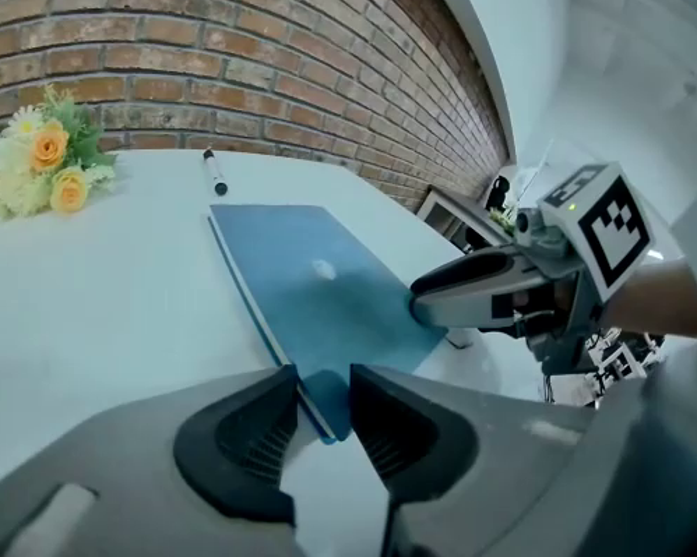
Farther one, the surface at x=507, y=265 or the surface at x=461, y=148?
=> surface at x=461, y=148
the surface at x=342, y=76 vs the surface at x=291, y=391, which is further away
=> surface at x=342, y=76
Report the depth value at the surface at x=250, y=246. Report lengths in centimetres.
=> 15.3
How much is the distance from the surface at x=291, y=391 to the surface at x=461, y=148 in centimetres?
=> 160.6
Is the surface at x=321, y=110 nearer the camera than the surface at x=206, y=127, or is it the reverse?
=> surface at x=206, y=127
